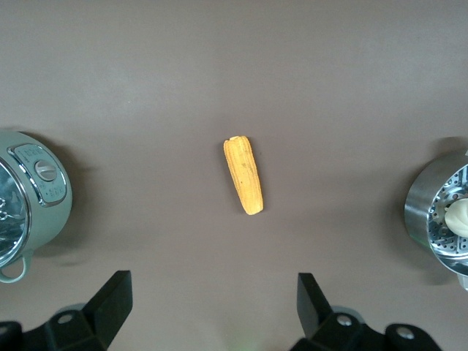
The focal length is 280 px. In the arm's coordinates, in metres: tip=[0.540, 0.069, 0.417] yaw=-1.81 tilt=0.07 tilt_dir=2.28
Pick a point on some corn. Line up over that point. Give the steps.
Corn: pixel (238, 149)
Where the gripper would land: (235, 174)
Error right in the picture ≈ 0.004 m
Error up in the picture ≈ 0.046 m
Picture right, in the arm's axes = (cos(yaw), sin(yaw)) = (cos(-1.81), sin(-1.81)) = (-0.237, -0.972)
Picture up, in the arm's axes = (-sin(yaw), cos(yaw)) = (0.972, -0.237)
Move = error right * picture right + error up * picture up = 0.004 * (-0.237, -0.972) + 0.046 * (0.972, -0.237) = (0.044, -0.015) m
Goal = tip + move = (0.540, 0.069) + (0.044, -0.015) = (0.584, 0.054) m
Distance to move = sqrt(0.044^2 + (-0.015)^2) = 0.046 m
Lined up before the move (within 0.02 m)? 0.046 >= 0.02, so no
